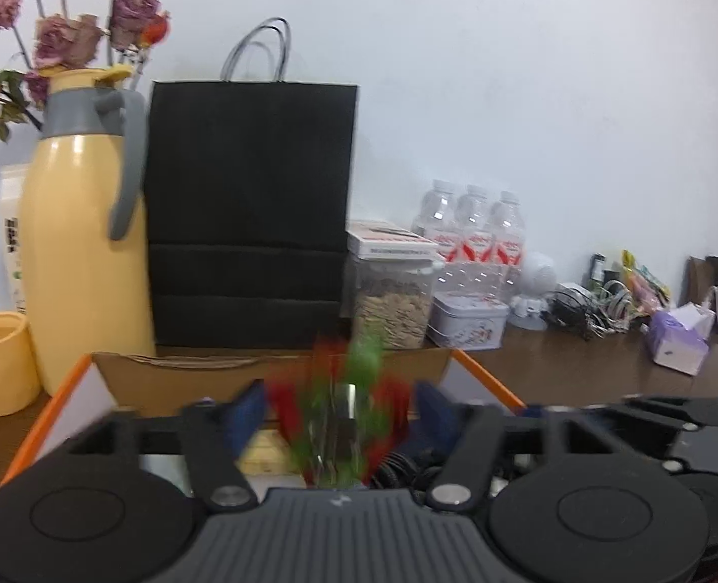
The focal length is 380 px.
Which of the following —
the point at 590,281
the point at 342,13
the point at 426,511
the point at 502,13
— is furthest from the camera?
the point at 590,281

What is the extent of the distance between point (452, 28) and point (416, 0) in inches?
3.02

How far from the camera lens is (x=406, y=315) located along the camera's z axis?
19.12 inches

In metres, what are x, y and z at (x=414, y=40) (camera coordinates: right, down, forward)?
(0.093, -0.398, 0.500)

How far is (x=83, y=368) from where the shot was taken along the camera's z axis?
0.758 feet

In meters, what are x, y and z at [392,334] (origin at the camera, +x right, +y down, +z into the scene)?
(0.044, 0.055, 0.490)

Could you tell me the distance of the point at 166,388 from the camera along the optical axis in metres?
0.279

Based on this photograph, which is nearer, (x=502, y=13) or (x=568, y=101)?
(x=502, y=13)

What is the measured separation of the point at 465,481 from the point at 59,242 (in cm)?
33.5

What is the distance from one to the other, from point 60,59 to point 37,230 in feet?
0.592

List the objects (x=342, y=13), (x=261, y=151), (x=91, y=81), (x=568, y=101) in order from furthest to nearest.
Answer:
(x=568, y=101)
(x=342, y=13)
(x=261, y=151)
(x=91, y=81)

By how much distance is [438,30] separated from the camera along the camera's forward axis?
501mm

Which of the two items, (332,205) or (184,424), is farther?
(332,205)

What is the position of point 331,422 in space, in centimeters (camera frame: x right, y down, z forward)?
(-0.9, 4.5, 12.5)

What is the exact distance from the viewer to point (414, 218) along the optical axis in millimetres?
594

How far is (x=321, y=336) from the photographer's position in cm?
47.6

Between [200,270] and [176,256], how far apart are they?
0.114 feet

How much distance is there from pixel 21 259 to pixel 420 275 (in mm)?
451

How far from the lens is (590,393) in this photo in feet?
1.352

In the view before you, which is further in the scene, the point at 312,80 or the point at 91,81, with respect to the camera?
the point at 312,80

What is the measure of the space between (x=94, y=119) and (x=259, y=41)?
0.309 meters

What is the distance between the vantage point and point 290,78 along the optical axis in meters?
0.481

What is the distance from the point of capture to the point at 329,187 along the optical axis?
0.429m
